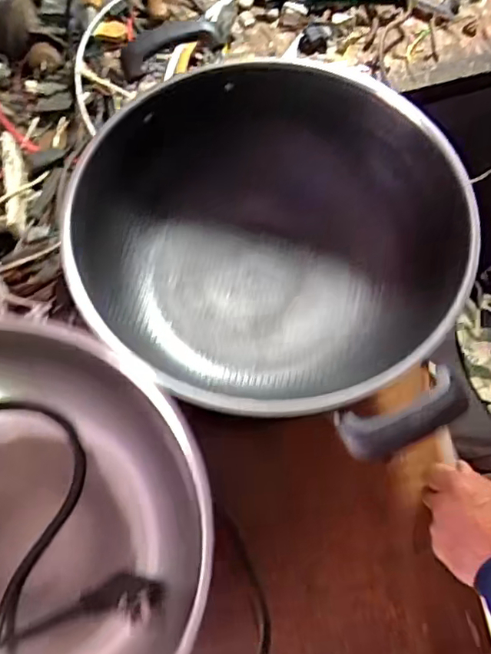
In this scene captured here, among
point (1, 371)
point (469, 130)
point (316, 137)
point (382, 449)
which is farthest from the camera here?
point (469, 130)

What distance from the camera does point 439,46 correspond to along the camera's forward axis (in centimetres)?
85.8

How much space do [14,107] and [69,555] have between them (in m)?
0.64

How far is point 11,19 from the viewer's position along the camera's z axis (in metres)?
0.82

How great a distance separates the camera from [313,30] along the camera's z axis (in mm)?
857

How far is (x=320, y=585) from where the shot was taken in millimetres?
601

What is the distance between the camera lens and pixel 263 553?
62.3 centimetres

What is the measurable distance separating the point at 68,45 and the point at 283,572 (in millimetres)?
756

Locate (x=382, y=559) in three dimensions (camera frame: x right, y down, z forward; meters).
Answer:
(0.144, 0.247, 0.610)

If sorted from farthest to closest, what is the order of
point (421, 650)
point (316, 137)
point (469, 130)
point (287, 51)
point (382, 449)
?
point (469, 130)
point (287, 51)
point (316, 137)
point (421, 650)
point (382, 449)

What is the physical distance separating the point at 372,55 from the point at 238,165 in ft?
1.11

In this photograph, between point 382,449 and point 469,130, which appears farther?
point 469,130

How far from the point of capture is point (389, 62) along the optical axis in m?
0.85

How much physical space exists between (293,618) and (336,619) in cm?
4.3

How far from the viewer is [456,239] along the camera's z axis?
23.68 inches

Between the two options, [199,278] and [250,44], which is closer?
[199,278]

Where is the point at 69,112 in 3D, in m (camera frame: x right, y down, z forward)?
(-0.247, -0.298, 0.822)

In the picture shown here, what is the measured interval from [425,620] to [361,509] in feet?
0.41

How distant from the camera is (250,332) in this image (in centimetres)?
61.5

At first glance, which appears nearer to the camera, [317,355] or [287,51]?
[317,355]

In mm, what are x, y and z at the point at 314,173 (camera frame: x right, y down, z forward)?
(72, -162, 651)

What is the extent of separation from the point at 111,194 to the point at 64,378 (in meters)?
0.20

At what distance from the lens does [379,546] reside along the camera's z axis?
2.031 ft
